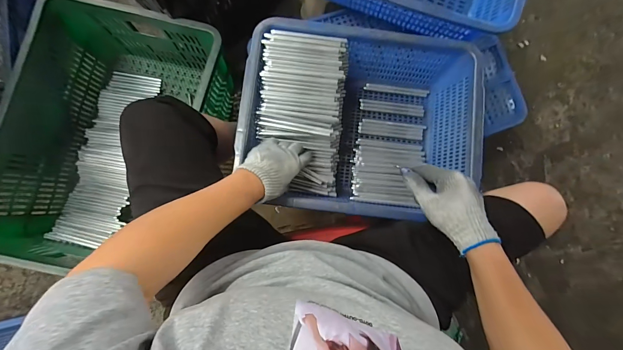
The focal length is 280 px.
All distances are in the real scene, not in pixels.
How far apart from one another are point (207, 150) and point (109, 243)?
0.243 m

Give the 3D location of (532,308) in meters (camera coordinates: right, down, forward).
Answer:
(0.244, 0.148, 0.310)

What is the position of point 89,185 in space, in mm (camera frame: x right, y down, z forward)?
(-645, 30, 815)

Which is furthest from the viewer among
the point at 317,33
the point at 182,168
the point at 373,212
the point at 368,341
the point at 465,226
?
the point at 317,33

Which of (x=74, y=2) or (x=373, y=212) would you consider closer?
(x=373, y=212)

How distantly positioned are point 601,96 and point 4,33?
1.787 meters

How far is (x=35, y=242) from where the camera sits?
29.37 inches

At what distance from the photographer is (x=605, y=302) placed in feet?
2.845

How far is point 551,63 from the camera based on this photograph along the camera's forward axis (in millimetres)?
953

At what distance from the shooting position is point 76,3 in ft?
2.158

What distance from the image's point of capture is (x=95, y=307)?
0.206 meters

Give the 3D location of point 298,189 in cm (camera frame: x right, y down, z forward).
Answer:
(-2.6, 2.7, 54.4)

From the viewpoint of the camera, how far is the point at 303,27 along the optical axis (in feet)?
1.768

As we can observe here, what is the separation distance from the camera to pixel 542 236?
40.8cm

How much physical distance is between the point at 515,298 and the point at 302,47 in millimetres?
512

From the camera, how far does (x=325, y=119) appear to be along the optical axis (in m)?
0.540

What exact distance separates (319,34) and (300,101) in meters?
0.132

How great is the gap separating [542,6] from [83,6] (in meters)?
1.456

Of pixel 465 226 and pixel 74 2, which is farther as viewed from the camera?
pixel 74 2

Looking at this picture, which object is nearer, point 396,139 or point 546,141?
point 396,139

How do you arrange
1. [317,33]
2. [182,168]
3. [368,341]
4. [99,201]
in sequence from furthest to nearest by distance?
[99,201], [317,33], [182,168], [368,341]

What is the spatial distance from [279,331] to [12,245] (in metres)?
0.862

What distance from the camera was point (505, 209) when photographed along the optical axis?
1.399ft
